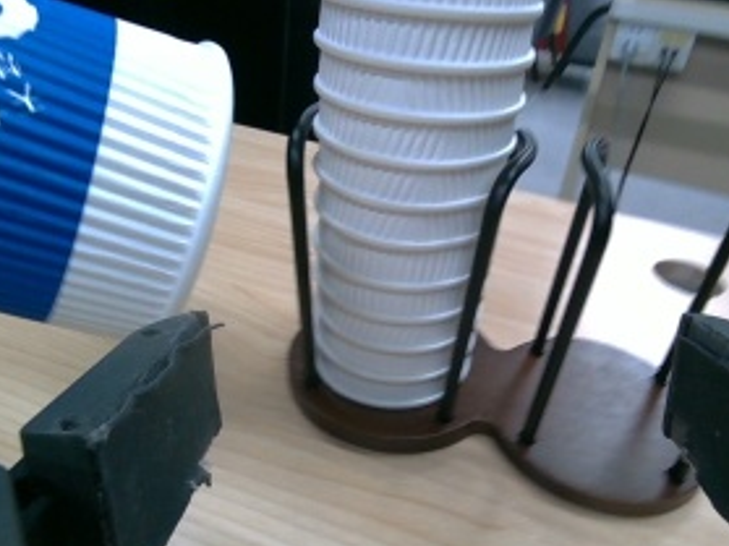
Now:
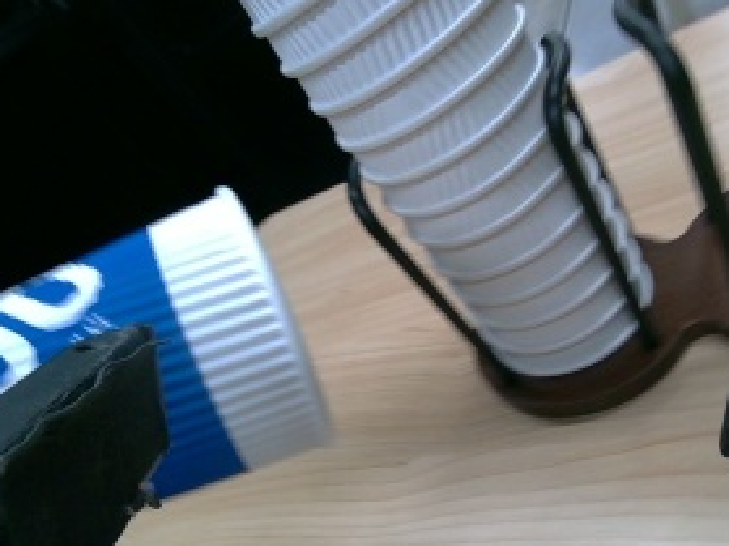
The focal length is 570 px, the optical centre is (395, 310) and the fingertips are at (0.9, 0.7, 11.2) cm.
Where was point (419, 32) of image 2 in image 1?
[454, 48]
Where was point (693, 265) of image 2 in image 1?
[506, 376]
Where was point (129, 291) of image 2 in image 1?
[61, 59]
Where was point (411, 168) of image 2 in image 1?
[365, 148]
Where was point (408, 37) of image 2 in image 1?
[444, 45]
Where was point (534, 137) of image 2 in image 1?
[474, 196]
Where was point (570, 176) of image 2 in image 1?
[479, 246]
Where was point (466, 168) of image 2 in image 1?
[409, 182]
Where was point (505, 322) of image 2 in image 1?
[341, 329]
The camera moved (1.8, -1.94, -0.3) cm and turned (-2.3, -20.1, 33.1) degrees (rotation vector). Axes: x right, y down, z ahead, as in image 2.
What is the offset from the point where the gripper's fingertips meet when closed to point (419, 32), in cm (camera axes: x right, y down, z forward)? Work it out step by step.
Same point in image 1: (454, 48)
Lens distortion: small
Without the rotation = (454, 48) rotated by (2.3, 20.1, -33.1) degrees = (484, -41)
Parallax in y = -41 - 32 = -73 px
Pixels from centre = -41 - 310 = -351 px
Depth = (focal length * move down - pixels from centre * move ahead) / parallax = (570 * (-1.94) - (-351) * (-0.3)) / (-73) = (-1105.8 - 105.3) / (-73) = -1211.1 / (-73) = 16.6 cm
Right of the camera = (x - centre x) * depth / focal length = (419 - 395) * 16.6 / 570 = 0.7 cm
Down from the camera = (y - centre y) * depth / focal length = (32 - 310) * 16.6 / 570 = -8.1 cm
Offset = (right, down, depth) - fingertips = (0.7, -8.1, 16.6) - (0.9, 0.7, 11.2) = (-0.2, -8.8, 5.4) cm
Between the fingers? no
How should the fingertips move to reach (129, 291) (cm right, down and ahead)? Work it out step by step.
Same point in image 1: (61, 59)
Lens distortion: small
Without the rotation = (61, 59) rotated by (2.3, 20.1, -33.1) degrees = (208, 215)
Parallax in x = 208 - 129 = 79 px
Pixels from centre = 208 - 395 = -187 px
Depth = (focal length * move right - pixels from centre * move ahead) / parallax = (570 * 1.8 - (-187) * (-0.3)) / 79 = (1026 - 56.1) / 79 = 969.9 / 79 = 12.3 cm
Right of the camera = (x - centre x) * depth / focal length = (129 - 395) * 12.3 / 570 = -5.7 cm
Down from the camera = (y - centre y) * depth / focal length = (291 - 310) * 12.3 / 570 = -0.4 cm
Offset = (right, down, depth) - fingertips = (-5.7, -0.4, 12.3) - (0.9, 0.7, 11.2) = (-6.6, -1.1, 1.1) cm
Between the fingers? no
